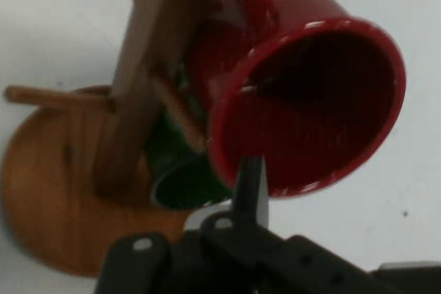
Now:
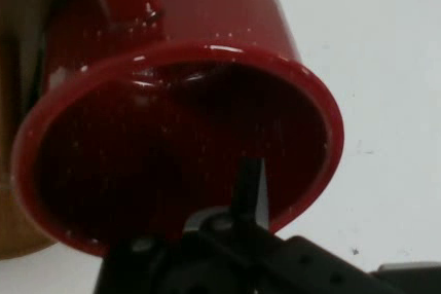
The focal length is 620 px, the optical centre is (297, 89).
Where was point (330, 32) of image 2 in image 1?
hidden
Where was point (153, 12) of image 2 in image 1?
[270, 16]
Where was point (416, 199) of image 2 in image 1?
out of view
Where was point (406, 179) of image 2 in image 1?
[432, 147]
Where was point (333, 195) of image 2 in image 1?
[378, 172]
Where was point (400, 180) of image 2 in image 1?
[428, 149]
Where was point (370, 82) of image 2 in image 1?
hidden
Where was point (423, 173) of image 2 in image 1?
out of view
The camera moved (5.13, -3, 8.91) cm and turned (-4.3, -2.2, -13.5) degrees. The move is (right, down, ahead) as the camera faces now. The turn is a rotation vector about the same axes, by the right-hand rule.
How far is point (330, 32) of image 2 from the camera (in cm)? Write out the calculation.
Match in image 1: hidden, so can't triangulate
Depth by eye ≈ 51.5 cm
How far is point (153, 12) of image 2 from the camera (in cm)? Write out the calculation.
Match in image 1: (270, 16)
Lens distortion: small
With the camera's turn undone = (270, 16) rotated by (4.3, 2.2, 13.5) degrees = (317, -33)
Shift in x = 317 - 153 = 164 px
Pixels from centre = 317 - 297 = 20 px
Depth = (focal length × move right - pixels from centre × move ahead) / shift = (620 × 5.13 - 20 × 8.91) / 164 = (3180.6 - 178.2) / 164 = 3002.4 / 164 = 18.3 cm
